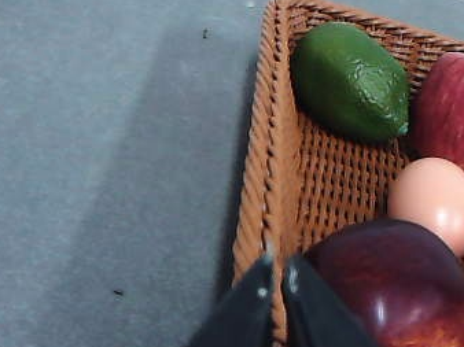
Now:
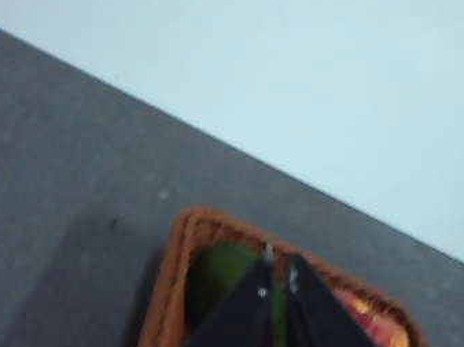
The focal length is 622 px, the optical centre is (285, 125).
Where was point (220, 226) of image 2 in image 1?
[315, 10]
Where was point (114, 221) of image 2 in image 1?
[205, 31]
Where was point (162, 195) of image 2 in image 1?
[248, 3]
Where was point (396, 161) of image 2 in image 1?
out of view
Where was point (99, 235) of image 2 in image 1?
[192, 44]
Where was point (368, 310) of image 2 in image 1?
out of view
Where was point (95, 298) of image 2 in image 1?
[201, 98]
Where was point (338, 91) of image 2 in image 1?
out of view
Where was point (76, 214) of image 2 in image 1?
[165, 28]
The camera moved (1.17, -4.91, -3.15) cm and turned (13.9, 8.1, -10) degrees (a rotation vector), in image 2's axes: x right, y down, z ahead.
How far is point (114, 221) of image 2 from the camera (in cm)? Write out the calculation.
Match in image 1: (205, 31)
Lens distortion: small
With the camera's turn undone = (205, 31) rotated by (-13.9, -8.1, 10) degrees = (119, 161)
Disparity in y = 161 - 221 = -60 px
Pixels from centre = 161 - 125 = 36 px
Depth = (focal length × move down - pixels from centre × move ahead) / disparity = (622 × (-4.91) - 36 × (-3.15)) / (-60) = (-3054.02 - (-113.4)) / (-60) = -2940.62 / (-60) = 49.0 cm
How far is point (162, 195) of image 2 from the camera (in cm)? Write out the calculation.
Match in image 1: (248, 3)
Lens distortion: small
With the camera's turn undone = (248, 3) rotated by (-13.9, -8.1, 10) degrees = (169, 142)
Disparity in y = 142 - 195 = -53 px
Pixels from centre = 142 - 125 = 17 px
Depth = (focal length × move down - pixels from centre × move ahead) / disparity = (622 × (-4.91) - 17 × (-3.15)) / (-53) = (-3054.02 - (-53.55)) / (-53) = -3000.47 / (-53) = 56.6 cm
